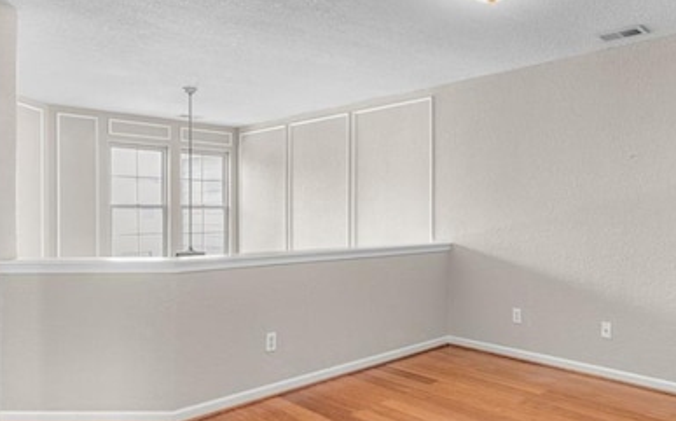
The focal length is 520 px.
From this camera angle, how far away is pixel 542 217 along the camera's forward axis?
4138 mm

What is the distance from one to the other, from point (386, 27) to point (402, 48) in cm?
44

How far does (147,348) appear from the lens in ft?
10.2

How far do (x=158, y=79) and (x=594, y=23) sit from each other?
144 inches

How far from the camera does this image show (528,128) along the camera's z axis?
422 centimetres

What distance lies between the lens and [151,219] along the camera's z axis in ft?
22.9

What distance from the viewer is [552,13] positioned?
122 inches

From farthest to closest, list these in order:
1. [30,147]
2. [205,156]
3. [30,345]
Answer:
[205,156], [30,147], [30,345]

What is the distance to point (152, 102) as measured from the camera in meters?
5.89

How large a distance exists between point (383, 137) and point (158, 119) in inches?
125

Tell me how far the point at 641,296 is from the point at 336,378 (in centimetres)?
228

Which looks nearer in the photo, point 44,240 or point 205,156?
point 44,240

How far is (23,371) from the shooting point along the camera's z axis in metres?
3.10

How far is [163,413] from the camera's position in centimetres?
309

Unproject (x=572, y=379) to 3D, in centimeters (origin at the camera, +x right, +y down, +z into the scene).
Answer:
(173, 124, 376)

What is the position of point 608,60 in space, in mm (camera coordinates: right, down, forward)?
(2012, -1116, 3726)

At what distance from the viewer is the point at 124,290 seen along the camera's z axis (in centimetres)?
310

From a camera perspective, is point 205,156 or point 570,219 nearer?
point 570,219

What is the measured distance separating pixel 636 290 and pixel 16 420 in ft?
13.2

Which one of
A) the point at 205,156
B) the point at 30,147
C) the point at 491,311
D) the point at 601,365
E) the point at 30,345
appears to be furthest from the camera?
the point at 205,156

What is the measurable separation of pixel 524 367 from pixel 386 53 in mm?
2687

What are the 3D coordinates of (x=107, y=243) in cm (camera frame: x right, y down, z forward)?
(-280, 40, 660)

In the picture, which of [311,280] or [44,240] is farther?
[44,240]
